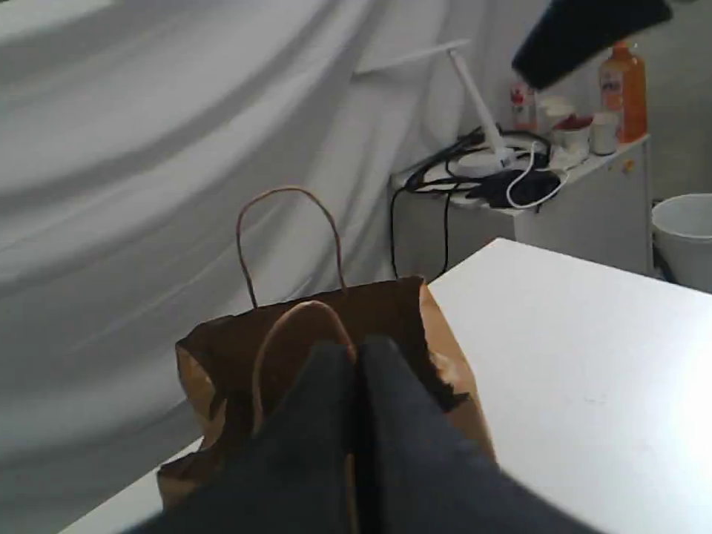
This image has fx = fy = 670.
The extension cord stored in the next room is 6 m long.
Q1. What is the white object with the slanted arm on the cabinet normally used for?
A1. It is a lamp, normally used to give light to the area around it.

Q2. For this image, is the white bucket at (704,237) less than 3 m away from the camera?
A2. yes

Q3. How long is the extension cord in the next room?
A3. The extension cord in the next room is 6 m long.

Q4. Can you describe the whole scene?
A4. An open brown paper bag with looped handles stands on a white table, with dark blurry gripper parts in front of it. Pale draped fabric hangs behind the table. At the back right, a light-coloured cabinet holds a lamp, tangled cables, cups and an orange bottle, and a white bucket sits at the right edge.

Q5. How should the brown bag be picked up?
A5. Lift it gently by both looped handles together so that the bag stays level and doesn't tear.

